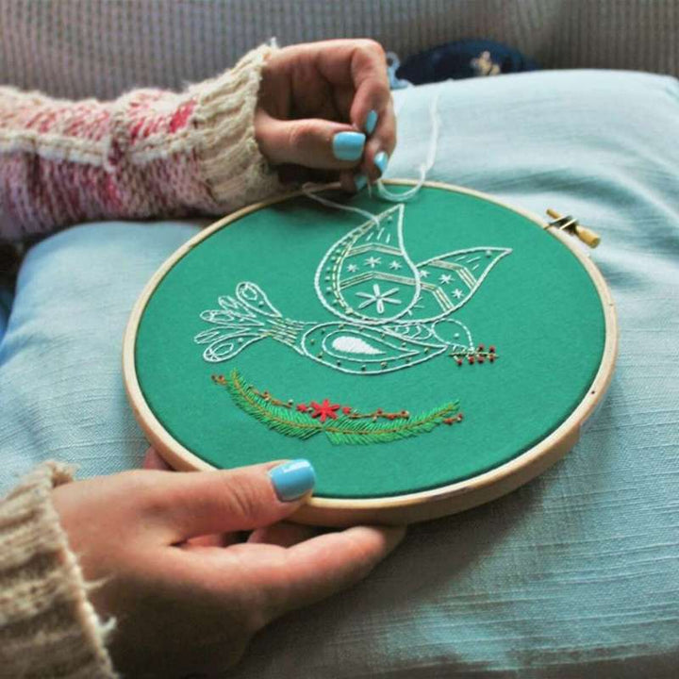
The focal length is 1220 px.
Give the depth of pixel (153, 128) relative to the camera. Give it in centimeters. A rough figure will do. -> The depth is 63 cm.
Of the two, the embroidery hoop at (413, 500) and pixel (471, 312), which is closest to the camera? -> That would be the embroidery hoop at (413, 500).
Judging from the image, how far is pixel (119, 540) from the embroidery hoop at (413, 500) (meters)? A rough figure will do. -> Approximately 0.11 m.
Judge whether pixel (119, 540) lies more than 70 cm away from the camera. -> No
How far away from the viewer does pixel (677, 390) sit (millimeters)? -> Approximately 514 mm.
